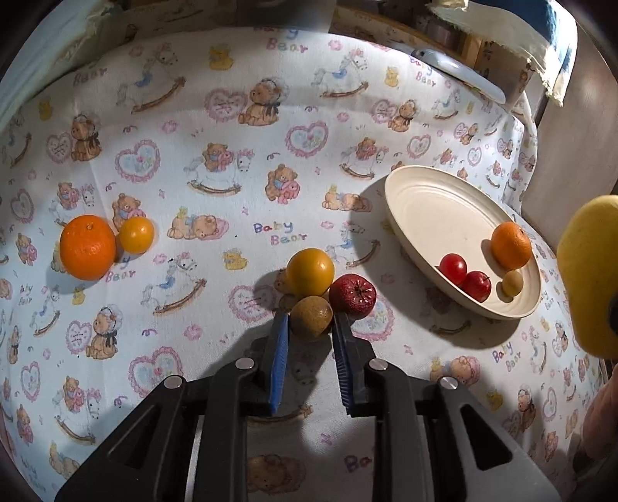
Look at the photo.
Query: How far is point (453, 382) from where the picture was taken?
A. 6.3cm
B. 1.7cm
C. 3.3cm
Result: A
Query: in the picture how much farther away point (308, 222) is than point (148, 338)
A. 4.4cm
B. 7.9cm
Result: B
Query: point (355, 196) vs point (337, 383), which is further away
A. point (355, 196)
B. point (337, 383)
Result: A
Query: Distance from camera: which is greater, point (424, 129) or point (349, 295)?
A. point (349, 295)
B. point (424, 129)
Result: B
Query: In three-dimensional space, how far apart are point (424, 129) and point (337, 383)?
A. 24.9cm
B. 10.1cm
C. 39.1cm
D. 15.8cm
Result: A
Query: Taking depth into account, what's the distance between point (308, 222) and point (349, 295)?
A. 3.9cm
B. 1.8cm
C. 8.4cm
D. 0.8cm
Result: C
